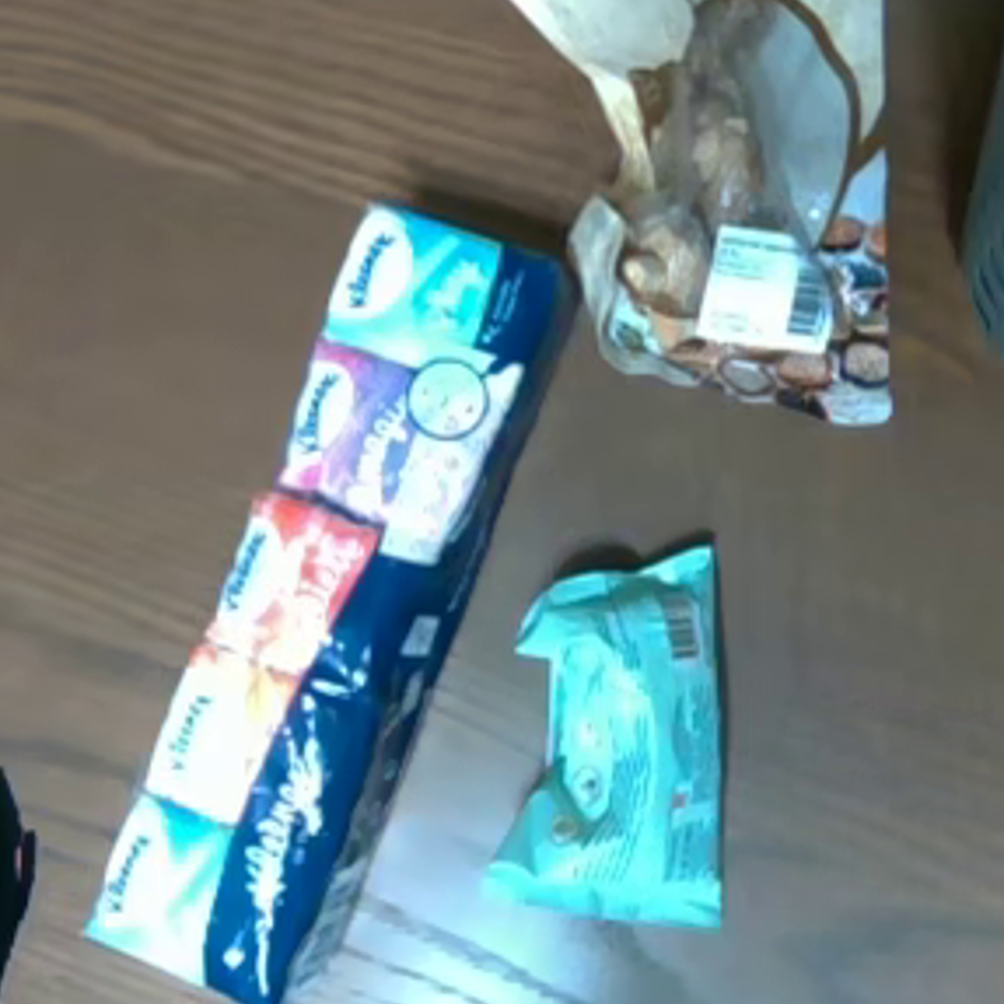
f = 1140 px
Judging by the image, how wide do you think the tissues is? 8.4 cm wide.
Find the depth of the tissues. Estimated at 36.9 cm.
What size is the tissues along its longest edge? That's around 26.3 cm.
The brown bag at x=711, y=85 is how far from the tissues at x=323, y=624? Approximately 22.7 cm.
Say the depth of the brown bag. 39.8 cm from the camera.
